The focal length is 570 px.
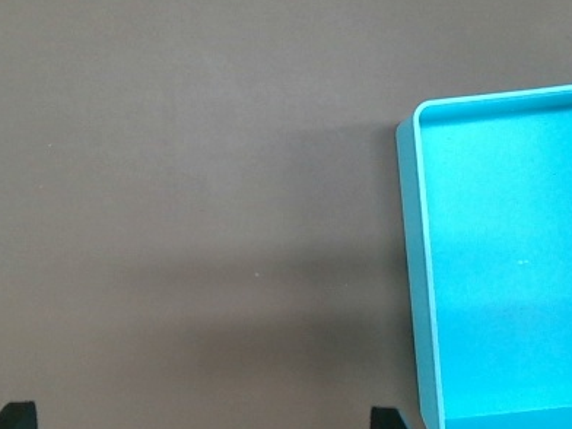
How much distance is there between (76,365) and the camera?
1.814 feet

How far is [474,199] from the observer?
554mm

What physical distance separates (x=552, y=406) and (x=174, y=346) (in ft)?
1.243

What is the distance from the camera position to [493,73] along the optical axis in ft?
1.797

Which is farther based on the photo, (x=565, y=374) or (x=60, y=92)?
(x=565, y=374)

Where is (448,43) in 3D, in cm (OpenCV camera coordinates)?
(15.2, -16.2, 54.3)

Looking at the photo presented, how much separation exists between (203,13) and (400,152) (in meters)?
0.226

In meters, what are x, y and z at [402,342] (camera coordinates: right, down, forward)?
(0.113, 0.126, 0.566)

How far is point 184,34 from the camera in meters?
0.531

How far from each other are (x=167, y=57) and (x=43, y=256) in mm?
229

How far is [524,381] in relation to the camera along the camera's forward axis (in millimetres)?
571

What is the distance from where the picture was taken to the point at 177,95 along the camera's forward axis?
53.5 cm

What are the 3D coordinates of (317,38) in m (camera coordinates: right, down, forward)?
(0.029, -0.166, 0.537)

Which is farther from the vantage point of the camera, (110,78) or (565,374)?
(565,374)

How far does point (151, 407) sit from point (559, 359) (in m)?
0.407

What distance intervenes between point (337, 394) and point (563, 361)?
0.734 ft

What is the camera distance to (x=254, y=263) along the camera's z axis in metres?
0.552

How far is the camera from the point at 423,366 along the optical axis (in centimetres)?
52.4

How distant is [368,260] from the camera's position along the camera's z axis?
557 mm

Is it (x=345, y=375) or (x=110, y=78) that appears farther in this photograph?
(x=345, y=375)

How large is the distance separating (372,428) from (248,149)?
1.379ft
